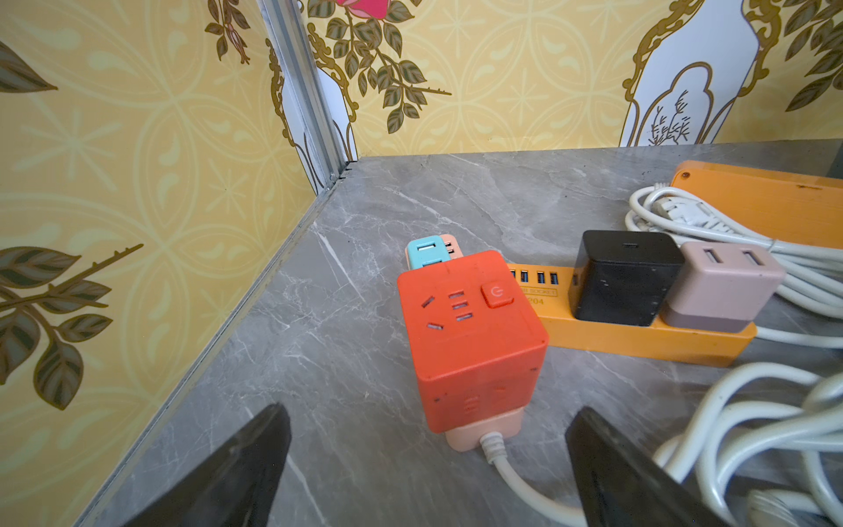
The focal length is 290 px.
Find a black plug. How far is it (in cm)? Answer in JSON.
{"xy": [624, 278], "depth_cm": 16.8}
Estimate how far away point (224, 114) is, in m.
0.34
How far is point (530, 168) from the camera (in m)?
0.41
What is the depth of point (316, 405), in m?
0.21
